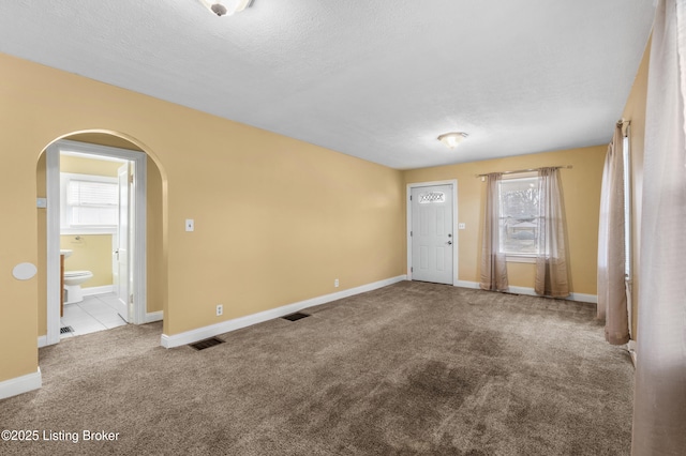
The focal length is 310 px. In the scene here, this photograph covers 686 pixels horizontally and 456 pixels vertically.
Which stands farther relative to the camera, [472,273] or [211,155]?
[472,273]

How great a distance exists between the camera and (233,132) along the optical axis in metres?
3.80

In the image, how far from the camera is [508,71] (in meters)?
2.58

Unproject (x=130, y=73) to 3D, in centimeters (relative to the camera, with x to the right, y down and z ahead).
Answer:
(-181, -131, 262)

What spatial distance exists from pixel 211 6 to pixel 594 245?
596cm

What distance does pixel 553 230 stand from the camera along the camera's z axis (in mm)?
5129

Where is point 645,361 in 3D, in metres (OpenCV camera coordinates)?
(1.18, 0.52, 1.20)

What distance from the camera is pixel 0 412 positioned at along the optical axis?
2.08 metres

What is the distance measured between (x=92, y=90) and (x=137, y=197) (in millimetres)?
1580

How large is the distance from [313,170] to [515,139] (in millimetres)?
3061

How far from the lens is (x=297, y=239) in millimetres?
4625

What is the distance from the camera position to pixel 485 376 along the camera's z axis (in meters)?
2.58

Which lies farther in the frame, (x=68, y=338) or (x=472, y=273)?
(x=472, y=273)

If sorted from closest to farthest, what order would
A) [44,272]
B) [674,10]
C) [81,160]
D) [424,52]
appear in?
[674,10], [424,52], [44,272], [81,160]

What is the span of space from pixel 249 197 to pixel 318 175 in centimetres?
141

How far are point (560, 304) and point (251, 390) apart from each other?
4.80 metres

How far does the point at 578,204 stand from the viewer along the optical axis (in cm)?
507

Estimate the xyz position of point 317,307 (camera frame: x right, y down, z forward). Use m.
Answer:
(-0.39, 1.23, 4.73)

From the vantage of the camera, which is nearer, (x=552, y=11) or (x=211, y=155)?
(x=552, y=11)

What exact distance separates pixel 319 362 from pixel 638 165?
126 inches

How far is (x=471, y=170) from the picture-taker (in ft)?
20.1

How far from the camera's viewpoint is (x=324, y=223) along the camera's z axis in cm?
509

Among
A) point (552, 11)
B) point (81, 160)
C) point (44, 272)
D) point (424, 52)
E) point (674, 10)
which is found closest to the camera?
point (674, 10)
